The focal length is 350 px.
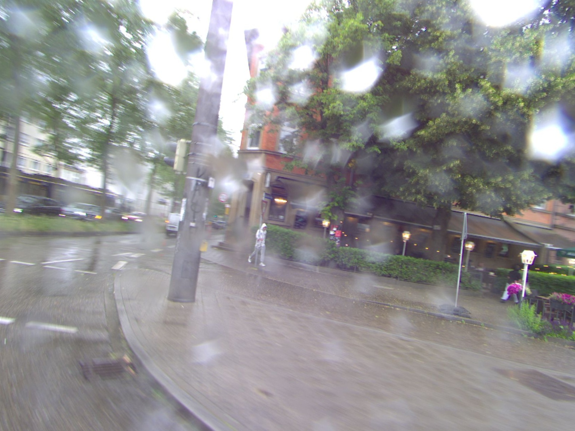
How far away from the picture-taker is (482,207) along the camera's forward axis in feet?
40.9

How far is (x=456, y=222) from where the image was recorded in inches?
861

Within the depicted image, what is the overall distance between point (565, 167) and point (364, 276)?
795 centimetres

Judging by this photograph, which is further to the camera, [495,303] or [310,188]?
[310,188]

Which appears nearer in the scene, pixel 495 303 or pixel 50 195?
pixel 495 303

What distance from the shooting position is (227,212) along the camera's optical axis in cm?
2130

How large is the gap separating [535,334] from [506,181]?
4.73 meters

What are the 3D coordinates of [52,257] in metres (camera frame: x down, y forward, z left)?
(1.07, 9.20, 6.22)

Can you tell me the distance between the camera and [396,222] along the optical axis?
18953mm

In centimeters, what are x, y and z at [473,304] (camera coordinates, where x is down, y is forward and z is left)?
(317, 1315, -683)

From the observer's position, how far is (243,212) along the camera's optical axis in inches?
825

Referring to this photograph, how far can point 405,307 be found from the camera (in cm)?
1083

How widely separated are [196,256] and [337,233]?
394 inches

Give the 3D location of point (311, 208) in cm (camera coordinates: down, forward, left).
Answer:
(-31, 1726, -117)

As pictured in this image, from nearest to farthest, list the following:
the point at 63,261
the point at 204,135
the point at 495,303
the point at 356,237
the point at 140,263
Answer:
1. the point at 204,135
2. the point at 63,261
3. the point at 140,263
4. the point at 495,303
5. the point at 356,237

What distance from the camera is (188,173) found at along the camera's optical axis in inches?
254

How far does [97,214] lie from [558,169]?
1077 inches

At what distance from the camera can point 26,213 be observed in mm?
15978

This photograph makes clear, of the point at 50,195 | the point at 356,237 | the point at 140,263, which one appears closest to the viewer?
the point at 140,263

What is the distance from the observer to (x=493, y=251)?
24523 millimetres

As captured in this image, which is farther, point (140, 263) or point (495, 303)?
point (495, 303)

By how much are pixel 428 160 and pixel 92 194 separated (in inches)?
1595

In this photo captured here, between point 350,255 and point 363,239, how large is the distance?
6584 millimetres
